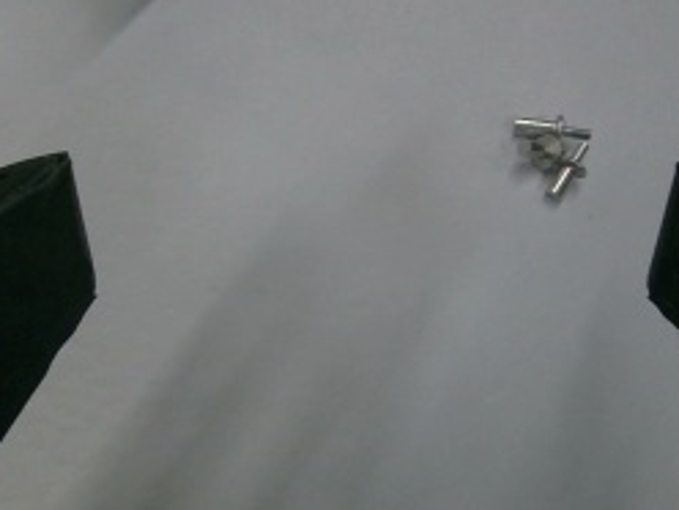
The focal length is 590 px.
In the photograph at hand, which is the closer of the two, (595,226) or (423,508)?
(423,508)

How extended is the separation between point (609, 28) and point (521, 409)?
0.397 ft

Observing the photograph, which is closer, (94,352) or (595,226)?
(94,352)

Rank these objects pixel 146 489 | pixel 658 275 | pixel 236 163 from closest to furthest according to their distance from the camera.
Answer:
pixel 658 275, pixel 146 489, pixel 236 163

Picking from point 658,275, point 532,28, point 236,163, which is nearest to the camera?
point 658,275

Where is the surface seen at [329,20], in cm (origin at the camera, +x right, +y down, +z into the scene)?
(-0.3, -6.9, 17.2)

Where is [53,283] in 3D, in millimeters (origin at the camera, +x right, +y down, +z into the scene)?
(-40, 4, 82)

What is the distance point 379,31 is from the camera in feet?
0.565

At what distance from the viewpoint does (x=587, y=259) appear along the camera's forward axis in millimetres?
157

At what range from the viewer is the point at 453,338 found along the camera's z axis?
0.481 feet

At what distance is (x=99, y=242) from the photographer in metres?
0.145

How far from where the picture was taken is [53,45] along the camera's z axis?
0.526 ft

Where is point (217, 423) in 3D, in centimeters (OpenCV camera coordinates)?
(-2.7, 3.8, 13.5)

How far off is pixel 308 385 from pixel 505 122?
0.300 feet

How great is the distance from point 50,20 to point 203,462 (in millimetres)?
127

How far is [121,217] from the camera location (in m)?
0.147

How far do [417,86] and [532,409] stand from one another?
3.61 inches

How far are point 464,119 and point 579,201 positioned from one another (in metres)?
0.039

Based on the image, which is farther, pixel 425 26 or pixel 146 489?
pixel 425 26

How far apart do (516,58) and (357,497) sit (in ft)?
0.423

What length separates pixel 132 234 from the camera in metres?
0.146

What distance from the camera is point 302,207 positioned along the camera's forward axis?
0.501 feet

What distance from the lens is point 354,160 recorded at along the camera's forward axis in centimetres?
15.8
